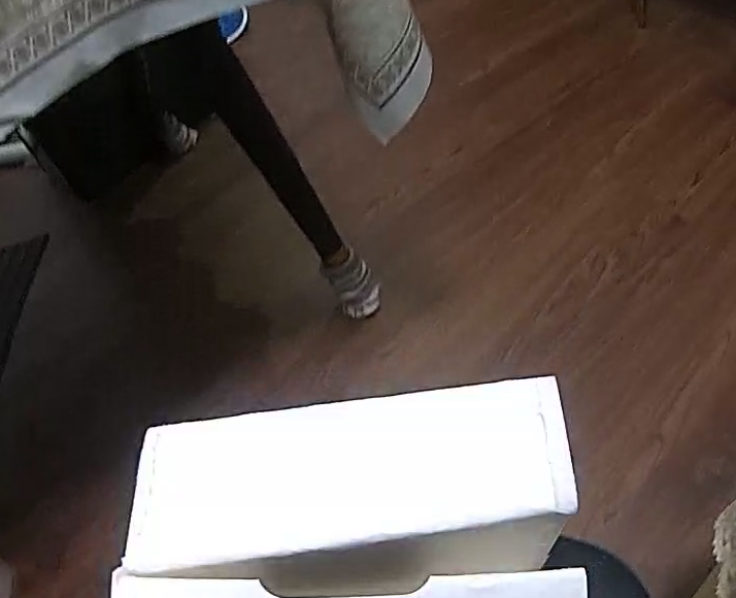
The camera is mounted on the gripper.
How far away does the spot at (733, 235) sit from the point where this was shot, in cm? Answer: 75.5
Which object, the spot at (676, 78) or the spot at (95, 369), has more distance to the camera? Answer: spot at (676, 78)
How much distance separates the camera from the white lidded box at (350, 550), in cm? Answer: 9.0
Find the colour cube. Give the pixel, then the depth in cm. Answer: not in this picture
